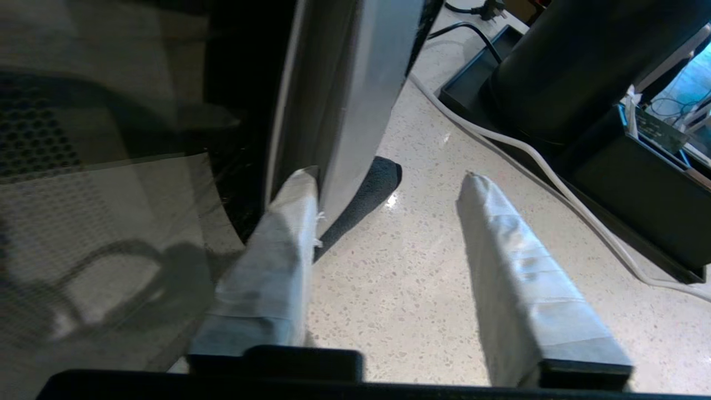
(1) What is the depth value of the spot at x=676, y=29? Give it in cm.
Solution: 29.5 cm
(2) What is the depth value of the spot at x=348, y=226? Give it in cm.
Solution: 28.3 cm
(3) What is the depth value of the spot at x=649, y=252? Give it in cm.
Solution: 37.8 cm
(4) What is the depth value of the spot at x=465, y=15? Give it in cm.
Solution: 51.4 cm
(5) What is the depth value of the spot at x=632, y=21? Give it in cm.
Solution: 29.7 cm
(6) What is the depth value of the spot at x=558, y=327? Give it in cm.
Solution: 7.4 cm
